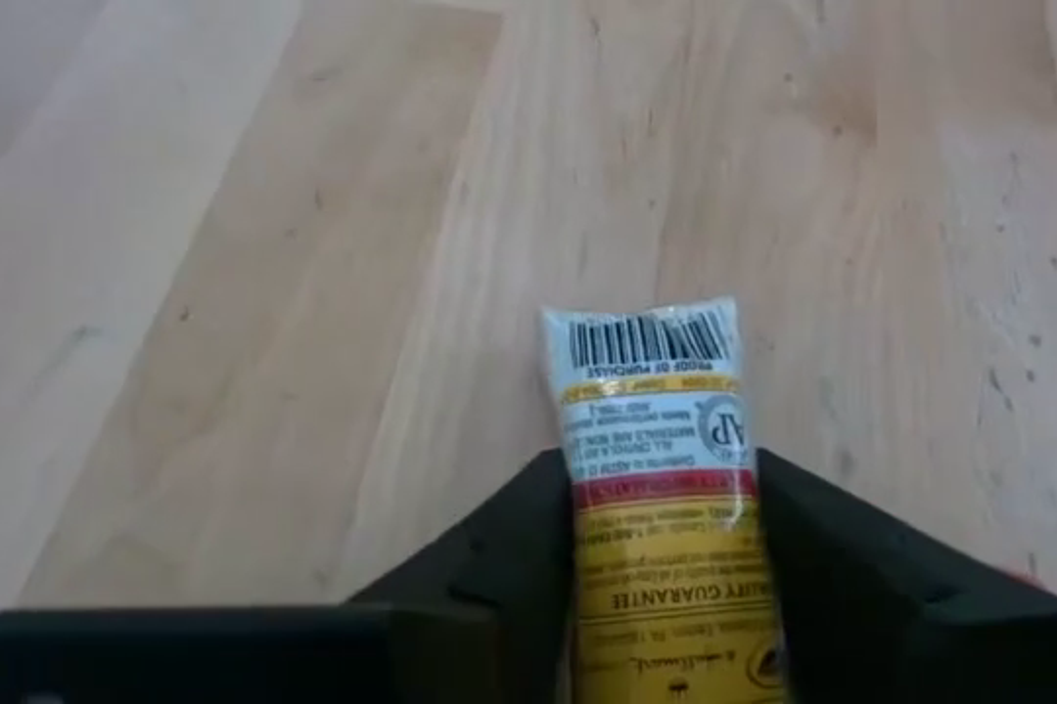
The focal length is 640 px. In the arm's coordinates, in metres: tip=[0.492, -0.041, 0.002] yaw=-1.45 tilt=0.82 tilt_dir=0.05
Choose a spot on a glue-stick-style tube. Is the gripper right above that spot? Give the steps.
Glue-stick-style tube: at (658, 470)
Going straight down, the gripper lands at: (658, 468)
Gap right in the picture: about -0.004 m
Gap up in the picture: about -0.006 m
Picture right, in the arm's axes = (cos(yaw), sin(yaw)) = (cos(-1.45), sin(-1.45)) = (0.121, -0.993)
Picture up, in the arm's axes = (-sin(yaw), cos(yaw)) = (0.993, 0.121)
Move = gap right * picture right + gap up * picture up = -0.004 * (0.121, -0.993) + (-0.006) * (0.993, 0.121) = (-0.006, 0.003) m
Target = tip + move = (0.492, -0.041) + (-0.006, 0.003) = (0.486, -0.038) m
Length of the move = sqrt((-0.006)^2 + 0.003^2) = 0.007 m
Lined up (within 0.02 m)? 0.007 < 0.02, so yes
